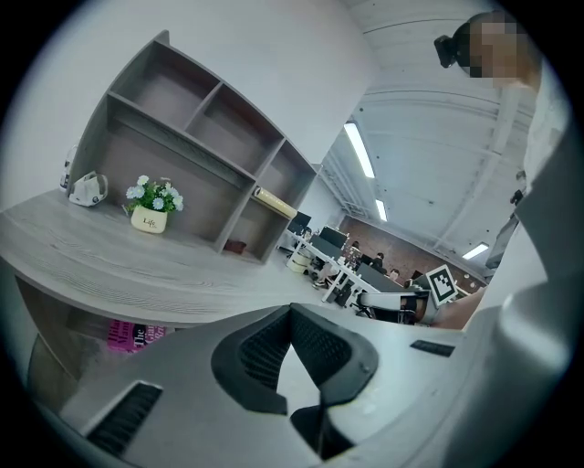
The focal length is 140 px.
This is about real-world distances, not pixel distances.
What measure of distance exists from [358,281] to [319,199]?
3.00 metres

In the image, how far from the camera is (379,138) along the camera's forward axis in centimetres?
188.6

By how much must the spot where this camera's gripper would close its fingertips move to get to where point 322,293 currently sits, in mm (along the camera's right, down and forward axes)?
(660, 1331, 2862)

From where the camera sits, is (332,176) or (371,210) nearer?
(332,176)

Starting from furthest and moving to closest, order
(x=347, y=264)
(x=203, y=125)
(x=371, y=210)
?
(x=371, y=210) > (x=347, y=264) > (x=203, y=125)

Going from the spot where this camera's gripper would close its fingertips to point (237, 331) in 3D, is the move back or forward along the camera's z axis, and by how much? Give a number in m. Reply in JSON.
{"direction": "back", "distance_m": 0.050}

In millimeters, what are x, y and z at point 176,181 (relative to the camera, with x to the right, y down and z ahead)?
(-461, -206, 429)

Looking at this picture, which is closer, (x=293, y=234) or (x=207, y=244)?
(x=207, y=244)

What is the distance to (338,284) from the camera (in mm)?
2930

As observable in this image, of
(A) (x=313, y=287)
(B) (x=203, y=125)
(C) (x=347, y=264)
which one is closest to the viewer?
(B) (x=203, y=125)

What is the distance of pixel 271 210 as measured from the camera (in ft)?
2.49

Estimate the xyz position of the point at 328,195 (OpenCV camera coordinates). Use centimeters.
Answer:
(123.4, -133.4, 460.4)

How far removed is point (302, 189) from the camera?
2.361ft

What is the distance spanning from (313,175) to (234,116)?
0.47 meters

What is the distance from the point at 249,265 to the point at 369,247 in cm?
541.0

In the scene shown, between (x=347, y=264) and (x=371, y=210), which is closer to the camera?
(x=347, y=264)

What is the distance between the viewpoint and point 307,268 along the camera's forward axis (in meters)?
3.81

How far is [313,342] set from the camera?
0.225 feet

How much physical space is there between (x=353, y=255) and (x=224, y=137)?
2.84 meters

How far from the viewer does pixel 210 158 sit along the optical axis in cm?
46.1

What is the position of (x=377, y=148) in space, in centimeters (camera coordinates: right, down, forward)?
(157.8, -160.1, 211.7)

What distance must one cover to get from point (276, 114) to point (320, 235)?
9.087 ft

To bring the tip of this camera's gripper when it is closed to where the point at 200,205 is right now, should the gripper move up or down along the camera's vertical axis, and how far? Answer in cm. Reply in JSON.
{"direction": "up", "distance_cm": 17.7}

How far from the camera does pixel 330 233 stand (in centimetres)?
299.8

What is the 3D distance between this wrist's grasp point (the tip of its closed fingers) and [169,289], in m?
0.33

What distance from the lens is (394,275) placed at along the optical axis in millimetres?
2632

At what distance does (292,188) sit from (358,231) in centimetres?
519.7
